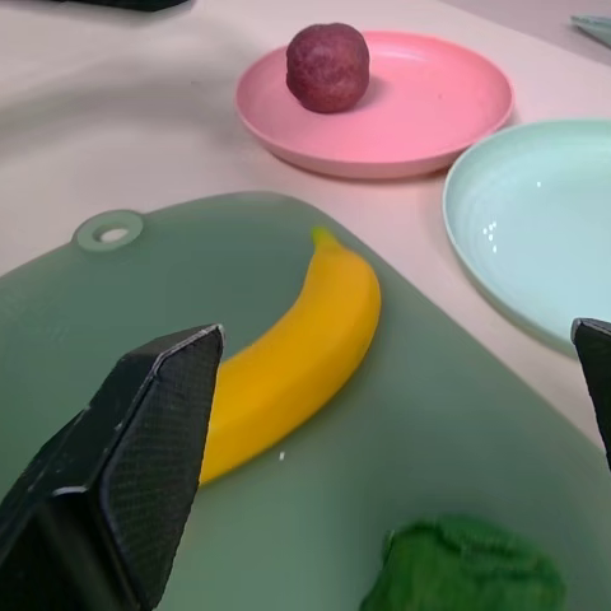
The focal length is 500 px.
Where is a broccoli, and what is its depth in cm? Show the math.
Location: (463, 564)
Opposite edges: (382, 562), (554, 562)
Apparent size = 554 − 382 = 172 px
True size ≈ 4.3 cm
Depth = focal length × true size ÷ apparent size = 500 × 4.3 ÷ 172 = 12.5 cm
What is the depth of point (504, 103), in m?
0.34
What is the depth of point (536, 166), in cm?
30.6
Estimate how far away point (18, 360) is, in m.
0.22
